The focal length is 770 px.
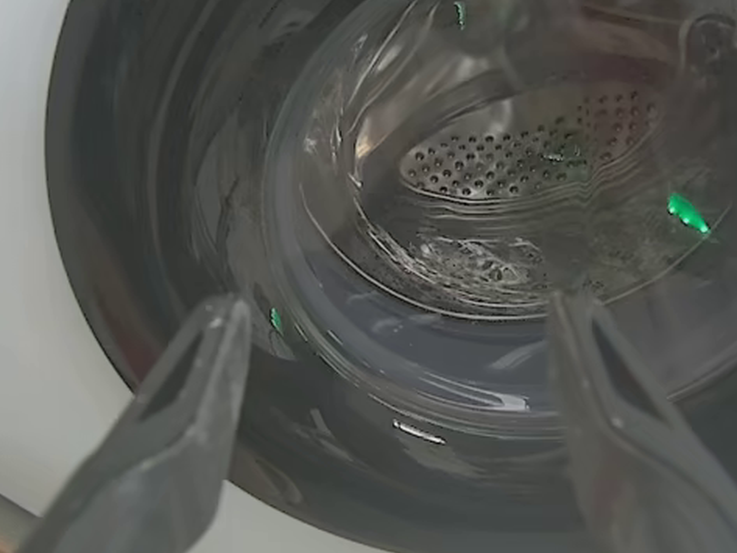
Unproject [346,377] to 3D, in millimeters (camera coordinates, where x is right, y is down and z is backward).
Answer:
(-14, 65, -489)

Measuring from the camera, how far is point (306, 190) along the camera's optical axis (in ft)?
1.471

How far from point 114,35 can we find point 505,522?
38.7 centimetres

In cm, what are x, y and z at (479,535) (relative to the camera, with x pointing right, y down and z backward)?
(7.6, 17.9, -52.4)

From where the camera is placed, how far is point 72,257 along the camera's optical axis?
413mm

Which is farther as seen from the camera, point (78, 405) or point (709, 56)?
point (78, 405)

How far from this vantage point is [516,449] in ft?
1.669

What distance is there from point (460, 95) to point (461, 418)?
215mm

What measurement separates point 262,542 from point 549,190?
368 mm

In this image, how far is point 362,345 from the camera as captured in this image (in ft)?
1.630

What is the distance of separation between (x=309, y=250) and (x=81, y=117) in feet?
0.509

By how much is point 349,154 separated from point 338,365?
5.21 inches

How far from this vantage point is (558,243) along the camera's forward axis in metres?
0.486

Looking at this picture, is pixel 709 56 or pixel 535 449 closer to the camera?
pixel 709 56

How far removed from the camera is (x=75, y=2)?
0.332 metres

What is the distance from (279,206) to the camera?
1.417 ft

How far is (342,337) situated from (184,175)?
0.153 m

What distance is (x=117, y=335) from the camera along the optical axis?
444 mm

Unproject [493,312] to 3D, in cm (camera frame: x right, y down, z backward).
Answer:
(8.6, 2.5, -52.3)

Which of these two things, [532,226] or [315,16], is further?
[532,226]

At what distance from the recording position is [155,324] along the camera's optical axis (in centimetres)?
43.7
